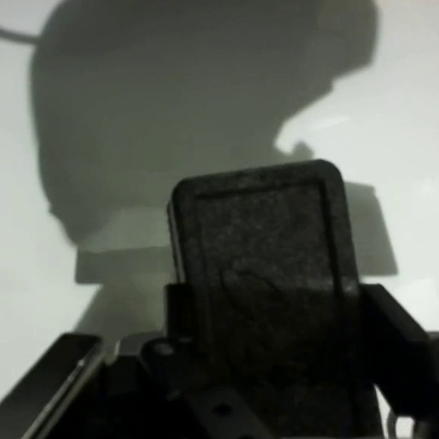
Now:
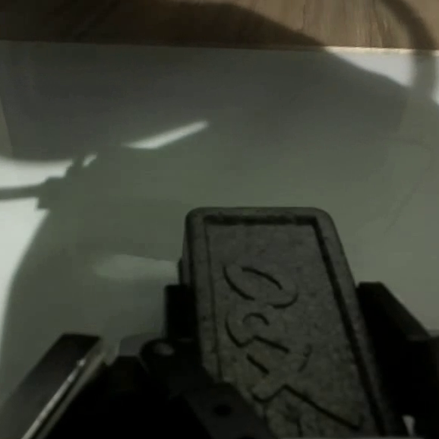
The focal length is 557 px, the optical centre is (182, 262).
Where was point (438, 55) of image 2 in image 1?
out of view
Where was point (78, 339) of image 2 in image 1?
on the gripper
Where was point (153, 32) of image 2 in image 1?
out of view
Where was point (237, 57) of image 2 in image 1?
out of view
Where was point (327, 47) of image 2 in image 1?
out of view
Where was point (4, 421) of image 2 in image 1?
on the gripper
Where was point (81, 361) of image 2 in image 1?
on the gripper
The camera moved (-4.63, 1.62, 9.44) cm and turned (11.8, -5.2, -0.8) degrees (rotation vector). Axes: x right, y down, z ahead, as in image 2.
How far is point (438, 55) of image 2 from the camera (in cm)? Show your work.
Match in image 1: out of view, so can't triangulate
Depth: about 41.0 cm
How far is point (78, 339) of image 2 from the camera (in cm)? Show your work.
Match in image 1: it moves with the camera, so can't triangulate
Depth: about 12.3 cm
